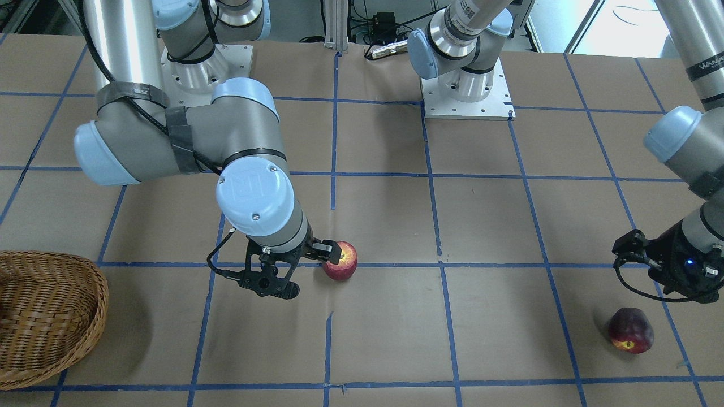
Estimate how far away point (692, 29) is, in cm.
57.3
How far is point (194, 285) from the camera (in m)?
0.817
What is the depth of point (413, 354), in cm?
76.8
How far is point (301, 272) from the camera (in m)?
0.845
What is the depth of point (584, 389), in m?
0.750
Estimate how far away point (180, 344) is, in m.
0.759
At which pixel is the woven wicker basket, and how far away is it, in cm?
(54, 306), 76.6 cm
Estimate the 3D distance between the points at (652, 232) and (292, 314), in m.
0.854
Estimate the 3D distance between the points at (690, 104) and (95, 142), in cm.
146.3
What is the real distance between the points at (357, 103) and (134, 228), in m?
0.633
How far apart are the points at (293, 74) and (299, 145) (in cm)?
26.1
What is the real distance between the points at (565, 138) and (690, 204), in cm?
33.3
